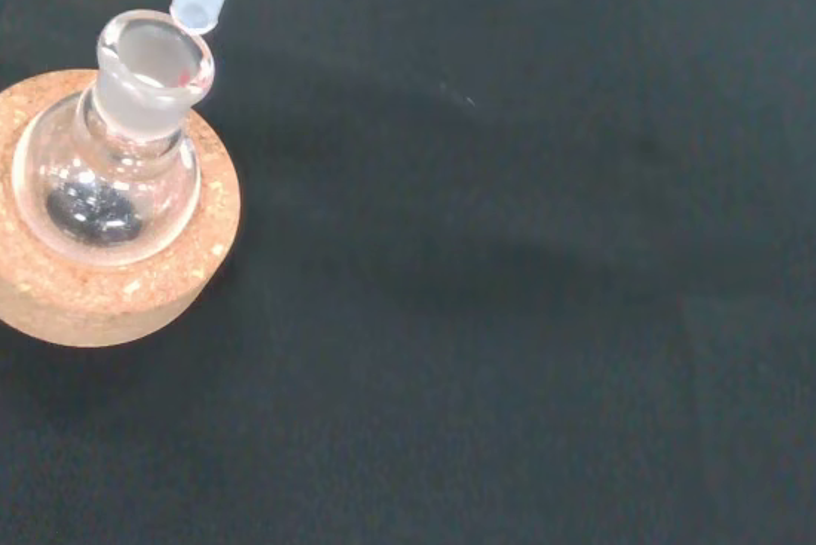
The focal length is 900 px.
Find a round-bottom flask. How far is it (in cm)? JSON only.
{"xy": [106, 173], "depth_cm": 24.2}
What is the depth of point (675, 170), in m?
0.423
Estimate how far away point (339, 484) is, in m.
0.282
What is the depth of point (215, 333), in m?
0.286
